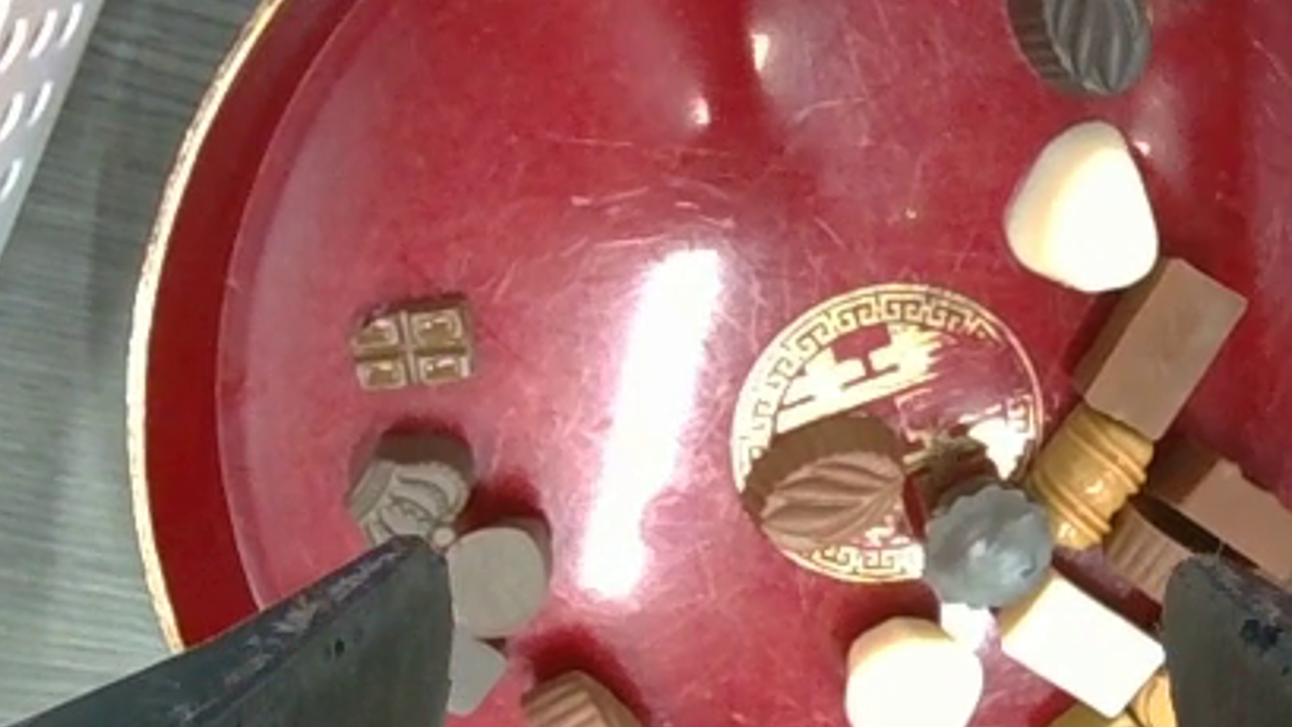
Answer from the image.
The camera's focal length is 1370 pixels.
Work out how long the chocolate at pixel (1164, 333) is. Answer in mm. Around 36 millimetres.
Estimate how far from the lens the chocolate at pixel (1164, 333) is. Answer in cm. Around 29.0 centimetres.
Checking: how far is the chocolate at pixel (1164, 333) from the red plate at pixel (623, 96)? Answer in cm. Around 12.2 centimetres.
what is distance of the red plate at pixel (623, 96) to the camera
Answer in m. Around 0.270 metres.
